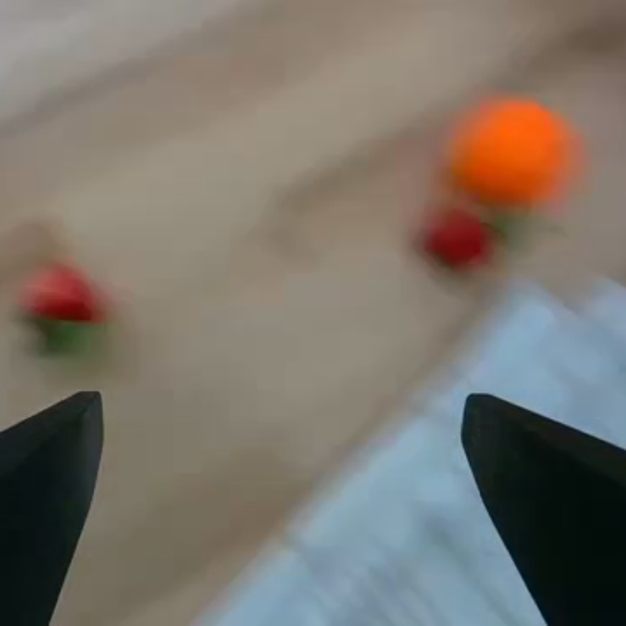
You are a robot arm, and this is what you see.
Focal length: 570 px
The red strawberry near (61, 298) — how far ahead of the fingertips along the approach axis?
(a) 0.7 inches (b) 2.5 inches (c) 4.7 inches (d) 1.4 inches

(c)

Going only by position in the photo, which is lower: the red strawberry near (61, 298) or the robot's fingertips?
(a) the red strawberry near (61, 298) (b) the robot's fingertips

(b)

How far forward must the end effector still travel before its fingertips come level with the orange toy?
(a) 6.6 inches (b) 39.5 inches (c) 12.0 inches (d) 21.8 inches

(a)

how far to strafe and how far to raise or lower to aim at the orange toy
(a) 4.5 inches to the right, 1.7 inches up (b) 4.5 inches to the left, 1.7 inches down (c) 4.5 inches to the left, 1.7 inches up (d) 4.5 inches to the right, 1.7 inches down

(a)

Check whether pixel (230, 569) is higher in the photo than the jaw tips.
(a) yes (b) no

(b)

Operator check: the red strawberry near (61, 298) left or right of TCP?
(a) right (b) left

(b)

